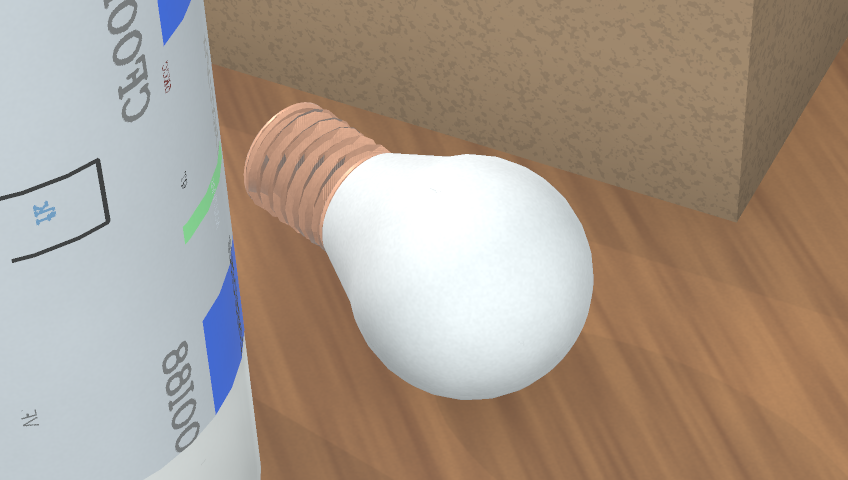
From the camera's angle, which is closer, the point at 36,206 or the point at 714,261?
the point at 36,206

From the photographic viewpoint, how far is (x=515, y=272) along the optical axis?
0.453 meters

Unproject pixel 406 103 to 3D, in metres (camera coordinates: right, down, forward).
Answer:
(-0.004, -0.032, 0.548)

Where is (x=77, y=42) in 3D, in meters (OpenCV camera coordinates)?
(-0.052, -0.030, 0.353)

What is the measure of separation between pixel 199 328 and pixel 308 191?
0.263ft

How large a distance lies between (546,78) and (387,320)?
87 mm

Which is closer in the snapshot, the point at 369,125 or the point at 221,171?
the point at 221,171

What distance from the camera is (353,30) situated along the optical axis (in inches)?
21.27

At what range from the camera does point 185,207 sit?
395mm

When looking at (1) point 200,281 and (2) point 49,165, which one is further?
(1) point 200,281

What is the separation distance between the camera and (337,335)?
1.644 feet

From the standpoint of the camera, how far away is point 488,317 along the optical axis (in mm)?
453

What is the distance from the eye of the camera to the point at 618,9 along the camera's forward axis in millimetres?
499

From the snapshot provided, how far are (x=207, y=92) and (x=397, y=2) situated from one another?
0.453 ft

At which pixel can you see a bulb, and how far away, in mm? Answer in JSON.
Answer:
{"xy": [432, 251], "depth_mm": 454}

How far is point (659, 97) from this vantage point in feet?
1.671

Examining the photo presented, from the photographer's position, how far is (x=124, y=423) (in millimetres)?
408

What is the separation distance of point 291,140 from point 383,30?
2.04 inches
